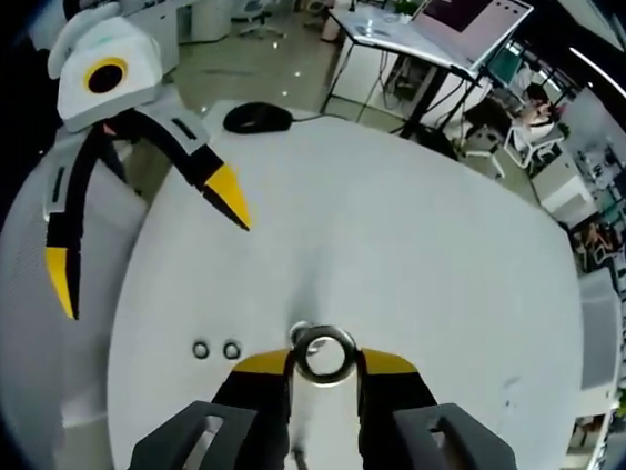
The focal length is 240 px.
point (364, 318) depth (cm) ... 24.8
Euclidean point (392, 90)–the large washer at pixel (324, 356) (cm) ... 243.8
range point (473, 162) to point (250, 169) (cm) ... 196.2
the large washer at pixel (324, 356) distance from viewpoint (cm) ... 22.3
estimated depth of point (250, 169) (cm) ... 31.1
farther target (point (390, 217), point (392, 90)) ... point (392, 90)
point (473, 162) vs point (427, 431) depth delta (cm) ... 152.7
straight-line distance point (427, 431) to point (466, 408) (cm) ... 31.4
